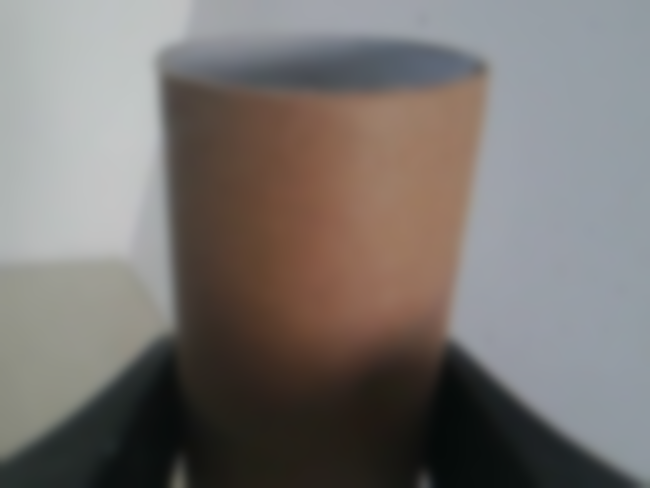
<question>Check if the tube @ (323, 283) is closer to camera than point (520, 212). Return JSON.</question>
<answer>{"estimate": true}</answer>
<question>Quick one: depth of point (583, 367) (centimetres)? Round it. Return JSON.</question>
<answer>{"estimate_cm": 39}</answer>
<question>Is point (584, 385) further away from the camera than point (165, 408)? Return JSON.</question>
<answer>{"estimate": true}</answer>
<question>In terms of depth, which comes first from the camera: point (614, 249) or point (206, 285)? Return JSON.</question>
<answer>{"estimate": "point (206, 285)"}</answer>
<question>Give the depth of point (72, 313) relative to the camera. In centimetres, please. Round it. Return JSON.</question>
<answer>{"estimate_cm": 88}</answer>
